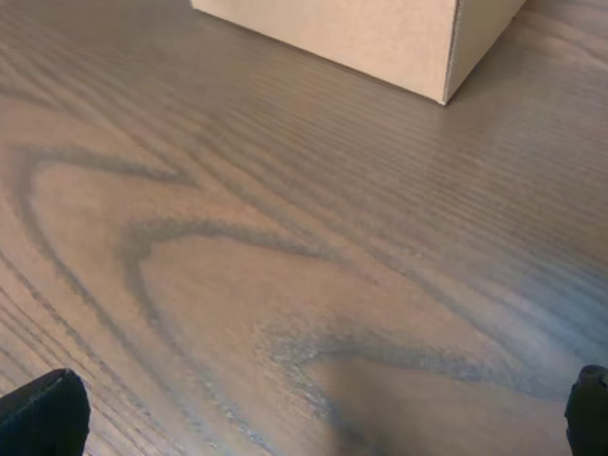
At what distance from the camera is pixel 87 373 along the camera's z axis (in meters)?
0.21

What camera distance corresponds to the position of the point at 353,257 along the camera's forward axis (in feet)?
0.74

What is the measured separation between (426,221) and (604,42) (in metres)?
0.17

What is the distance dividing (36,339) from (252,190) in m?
0.12

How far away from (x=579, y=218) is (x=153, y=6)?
305 millimetres

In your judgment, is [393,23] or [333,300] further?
[393,23]

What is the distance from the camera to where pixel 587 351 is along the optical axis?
0.620 ft

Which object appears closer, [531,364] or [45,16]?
[531,364]

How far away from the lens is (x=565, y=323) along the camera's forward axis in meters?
0.20

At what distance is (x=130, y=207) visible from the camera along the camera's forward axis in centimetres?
25.6

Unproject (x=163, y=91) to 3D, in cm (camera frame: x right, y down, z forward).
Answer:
(-8.4, -8.2, 30.2)

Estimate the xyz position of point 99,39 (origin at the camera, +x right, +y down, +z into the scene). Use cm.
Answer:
(-13.7, -12.7, 34.0)

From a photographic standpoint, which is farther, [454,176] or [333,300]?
[454,176]

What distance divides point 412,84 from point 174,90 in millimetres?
140

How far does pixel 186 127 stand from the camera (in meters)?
0.28

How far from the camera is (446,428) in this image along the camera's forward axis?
181 millimetres

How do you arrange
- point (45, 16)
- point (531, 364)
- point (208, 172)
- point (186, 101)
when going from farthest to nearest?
point (45, 16) → point (186, 101) → point (208, 172) → point (531, 364)

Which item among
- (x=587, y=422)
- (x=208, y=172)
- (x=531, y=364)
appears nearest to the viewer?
(x=587, y=422)

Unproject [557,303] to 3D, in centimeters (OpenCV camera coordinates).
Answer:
(10.4, 3.1, 20.1)

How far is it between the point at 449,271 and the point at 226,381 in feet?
0.34

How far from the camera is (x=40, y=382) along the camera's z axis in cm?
8.6

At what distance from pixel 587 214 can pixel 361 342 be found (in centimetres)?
11.9

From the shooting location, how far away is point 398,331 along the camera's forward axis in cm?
20.3
